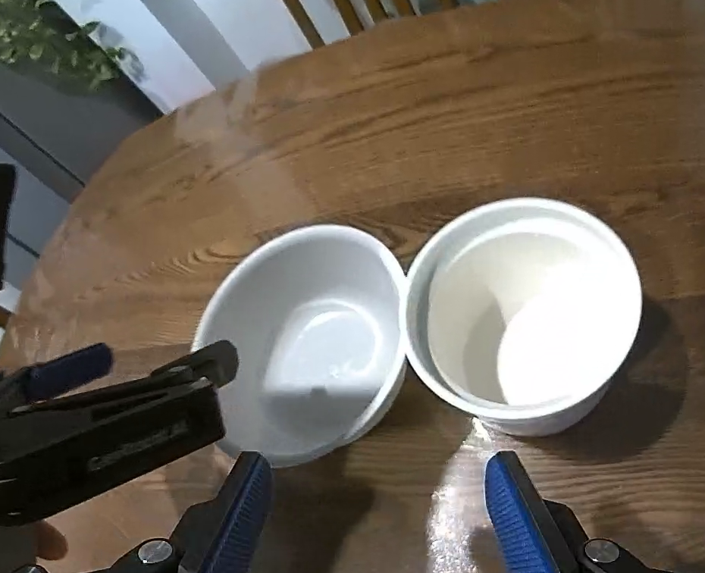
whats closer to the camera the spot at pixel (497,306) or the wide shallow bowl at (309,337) The spot at pixel (497,306)
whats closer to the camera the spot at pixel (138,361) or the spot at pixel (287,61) The spot at pixel (138,361)
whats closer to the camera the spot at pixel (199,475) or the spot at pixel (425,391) The spot at pixel (425,391)
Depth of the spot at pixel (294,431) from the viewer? Approx. 22.0 cm
